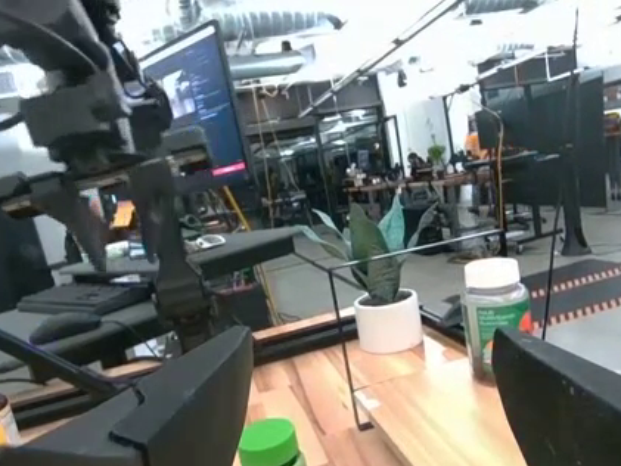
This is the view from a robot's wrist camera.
<question>To sit in the horizontal centre of the image, should the white cap at <491, 273> move right or left?</question>
<answer>left</answer>
<question>Which lateral direction in the image, right or left, should the green label at <494, 313> be shifted to align with the gripper?</question>
<answer>left</answer>
<question>Would a 0.22 m advance of the gripper leave its fingertips short of the spot where they're even with the white cap at <491, 273>?</question>
<answer>yes</answer>
